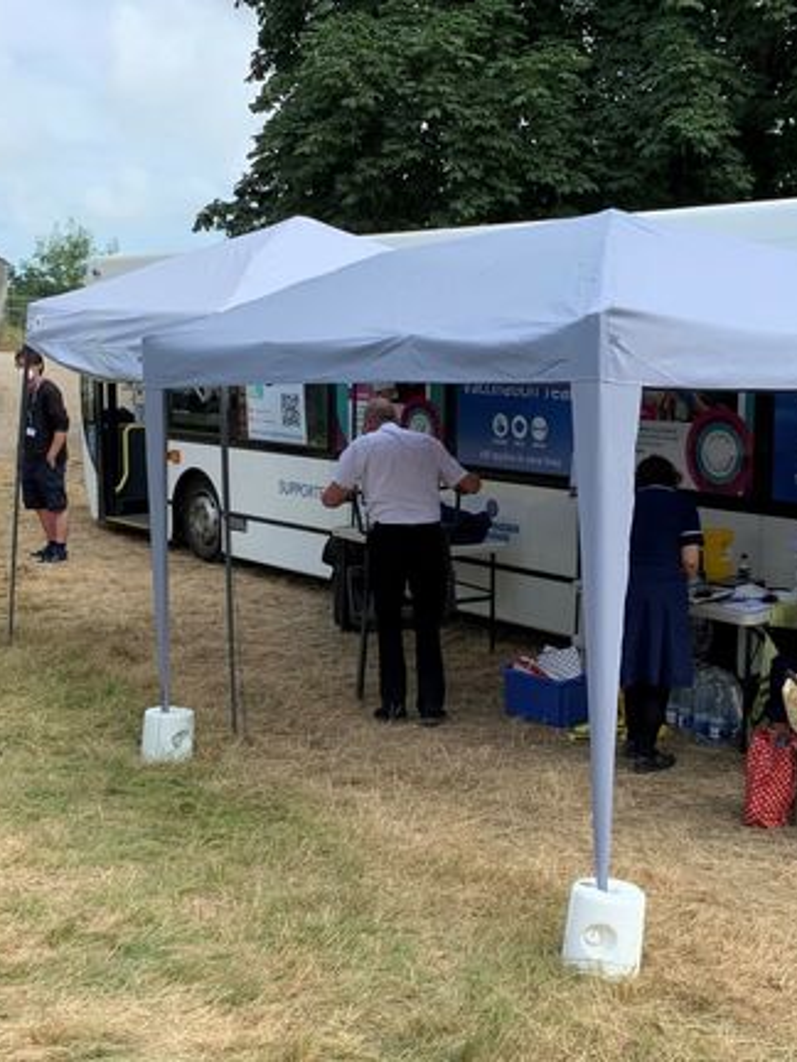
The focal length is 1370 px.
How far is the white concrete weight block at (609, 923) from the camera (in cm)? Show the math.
Edges: (608, 879), (608, 979)
Physical size ≈ 28.9 cm
Size in the image = 979 - 879 = 100 px
Distance = focal length * physical size / size in the image = 1370 * 28.9 / 100 = 395.9 cm
